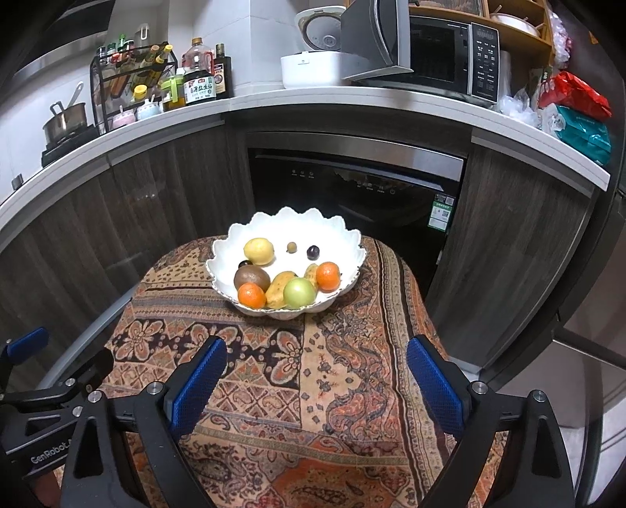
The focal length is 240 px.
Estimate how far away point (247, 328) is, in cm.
37.2
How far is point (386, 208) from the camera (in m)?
0.548
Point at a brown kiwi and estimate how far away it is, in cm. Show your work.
Pixel: (253, 274)
Opposite edges: (234, 276), (270, 278)
Span in the image = √((270 − 234)² + (278 − 276)²) = 36 px
Physical span ≈ 6.1 cm
Depth = focal length × physical span ÷ span in the image = 240 × 6.1 ÷ 36 = 40.7 cm
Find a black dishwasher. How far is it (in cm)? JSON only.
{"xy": [396, 193], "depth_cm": 50.9}
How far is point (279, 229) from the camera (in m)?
0.521
